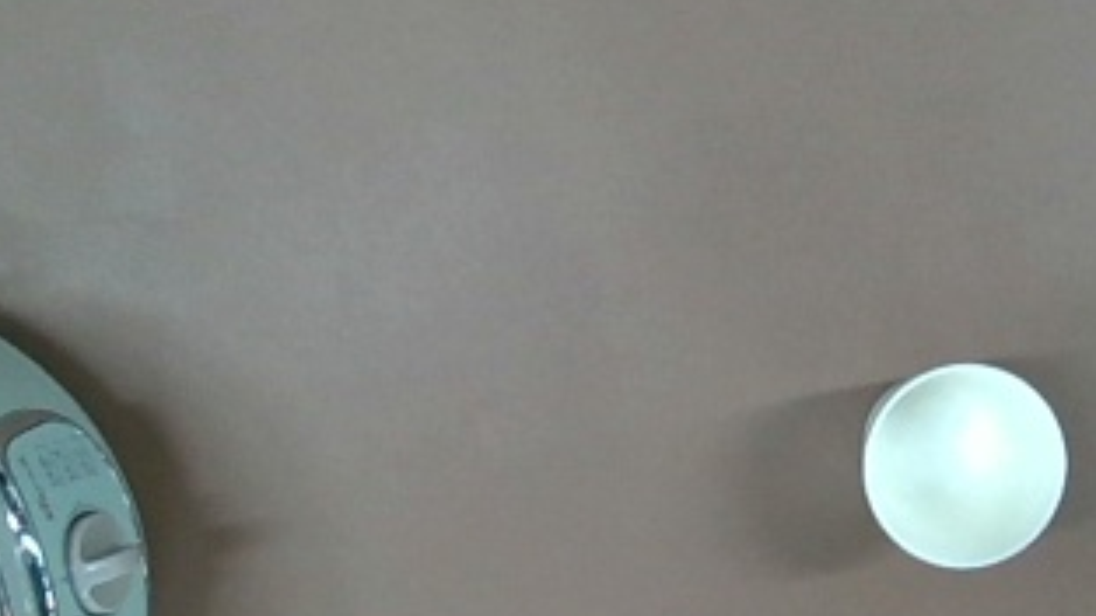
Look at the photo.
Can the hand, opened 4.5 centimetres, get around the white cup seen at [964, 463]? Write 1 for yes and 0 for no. 0
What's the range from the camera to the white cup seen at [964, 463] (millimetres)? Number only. 522
